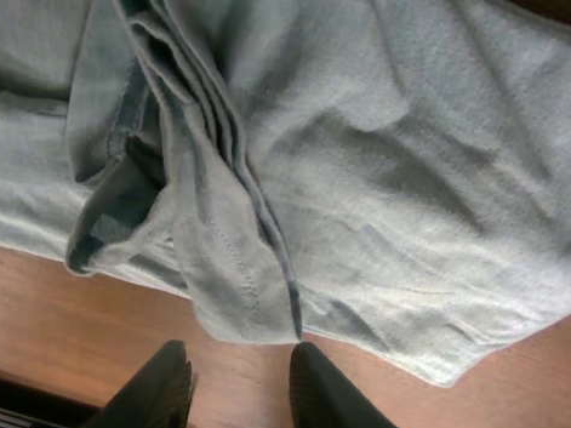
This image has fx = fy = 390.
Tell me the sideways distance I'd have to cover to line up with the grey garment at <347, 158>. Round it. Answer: From here, 3cm right.
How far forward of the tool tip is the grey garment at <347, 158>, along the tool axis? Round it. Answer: 5cm along the approach axis.
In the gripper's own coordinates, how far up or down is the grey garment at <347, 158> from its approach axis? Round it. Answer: It's 4cm up in the gripper's frame.
